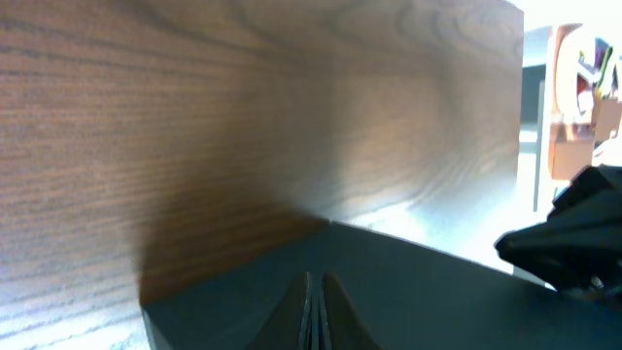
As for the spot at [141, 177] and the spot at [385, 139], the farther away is the spot at [385, 139].
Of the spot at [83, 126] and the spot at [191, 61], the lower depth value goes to the spot at [83, 126].
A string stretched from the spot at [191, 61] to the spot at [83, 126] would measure 87 mm.
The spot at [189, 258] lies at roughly 251 mm from the camera.
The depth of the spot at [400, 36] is 415 mm.
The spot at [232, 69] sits 261 mm from the camera.
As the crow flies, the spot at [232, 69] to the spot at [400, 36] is 257 mm.
